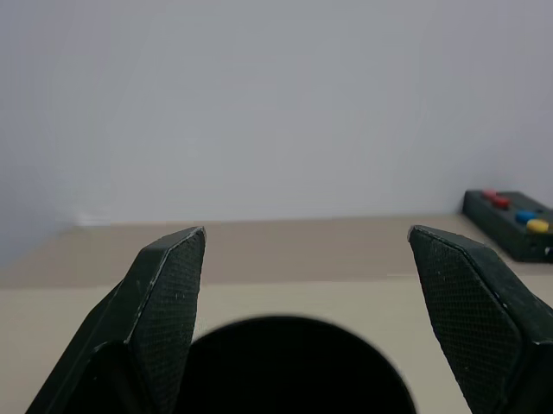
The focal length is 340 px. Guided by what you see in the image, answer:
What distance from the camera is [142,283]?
0.07 metres

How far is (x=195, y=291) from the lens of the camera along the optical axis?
0.308ft

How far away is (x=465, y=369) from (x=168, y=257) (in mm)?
69

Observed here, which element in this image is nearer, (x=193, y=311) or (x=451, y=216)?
(x=193, y=311)

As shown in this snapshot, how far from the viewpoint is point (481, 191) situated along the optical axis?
1.906ft

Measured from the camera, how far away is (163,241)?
0.278 ft

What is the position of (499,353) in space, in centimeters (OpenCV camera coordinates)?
(4.1, 2.7, 6.2)

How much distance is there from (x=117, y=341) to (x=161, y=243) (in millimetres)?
29

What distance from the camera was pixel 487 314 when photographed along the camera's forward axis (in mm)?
65

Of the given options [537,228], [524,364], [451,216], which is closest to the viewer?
[524,364]

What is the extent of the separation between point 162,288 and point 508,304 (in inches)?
2.59

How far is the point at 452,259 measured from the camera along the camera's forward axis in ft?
0.26

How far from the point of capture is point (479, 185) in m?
0.59

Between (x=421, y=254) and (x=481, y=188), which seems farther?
(x=481, y=188)

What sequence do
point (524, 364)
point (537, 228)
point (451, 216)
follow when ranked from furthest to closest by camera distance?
1. point (451, 216)
2. point (537, 228)
3. point (524, 364)

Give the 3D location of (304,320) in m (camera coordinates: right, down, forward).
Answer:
(0.012, 0.052, 0.161)

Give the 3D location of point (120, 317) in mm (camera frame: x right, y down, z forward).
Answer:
(-28, 19, 60)

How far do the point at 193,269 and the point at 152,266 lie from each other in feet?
0.08

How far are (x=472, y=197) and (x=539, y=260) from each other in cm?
15.7

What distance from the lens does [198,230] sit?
0.10 m

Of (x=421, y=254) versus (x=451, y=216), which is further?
(x=451, y=216)

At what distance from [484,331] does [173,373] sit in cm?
6.4

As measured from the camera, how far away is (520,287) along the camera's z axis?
0.06m
